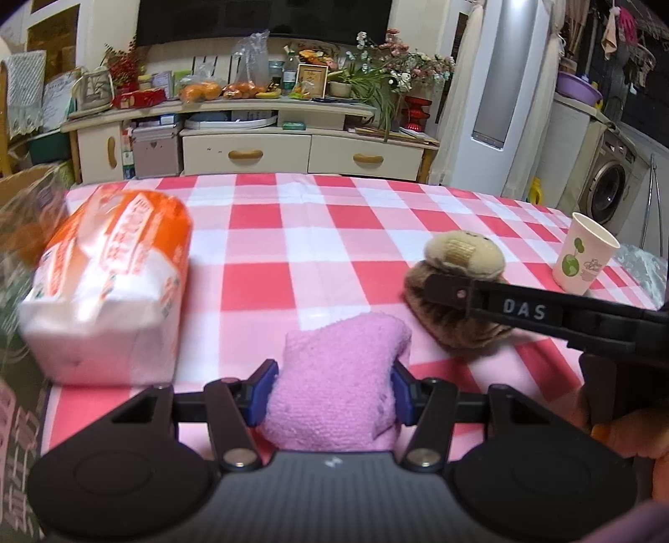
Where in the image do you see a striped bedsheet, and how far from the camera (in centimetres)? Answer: not visible
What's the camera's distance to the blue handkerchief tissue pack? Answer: not found
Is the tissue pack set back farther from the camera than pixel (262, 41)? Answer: no
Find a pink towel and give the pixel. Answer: (337, 376)
